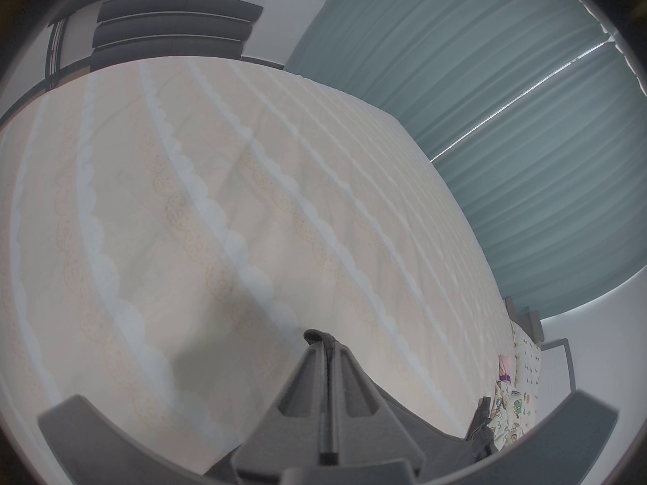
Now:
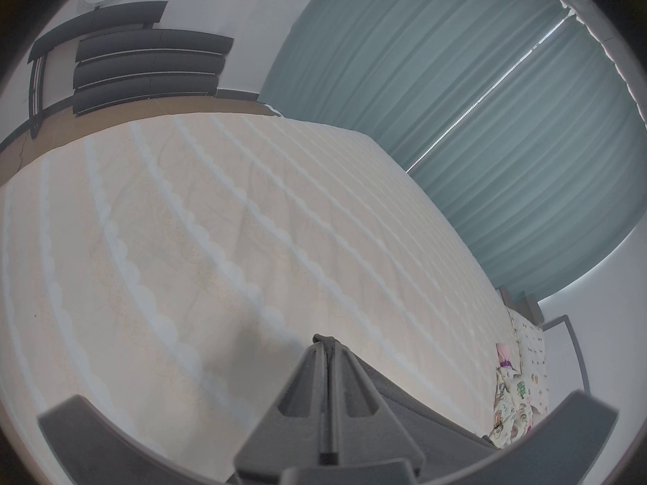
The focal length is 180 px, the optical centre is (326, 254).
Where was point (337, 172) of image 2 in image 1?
[361, 138]
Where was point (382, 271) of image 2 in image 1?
[402, 252]
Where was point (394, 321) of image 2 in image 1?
[411, 313]
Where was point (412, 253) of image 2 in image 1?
[434, 240]
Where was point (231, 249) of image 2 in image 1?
[217, 187]
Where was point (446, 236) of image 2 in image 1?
[465, 233]
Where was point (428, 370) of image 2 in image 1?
[438, 376]
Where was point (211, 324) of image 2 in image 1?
[166, 278]
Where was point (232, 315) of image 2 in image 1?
[199, 270]
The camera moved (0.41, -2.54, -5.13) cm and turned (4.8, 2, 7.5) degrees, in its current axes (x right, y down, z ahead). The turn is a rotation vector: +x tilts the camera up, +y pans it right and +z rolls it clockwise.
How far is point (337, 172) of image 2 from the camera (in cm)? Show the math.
In image 1: (361, 138)
Lens distortion: too large to triangulate
Depth by eye ≈ 41.0 cm
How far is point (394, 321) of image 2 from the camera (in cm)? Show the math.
In image 1: (411, 313)
Lens distortion: too large to triangulate
Depth by eye ≈ 24.6 cm
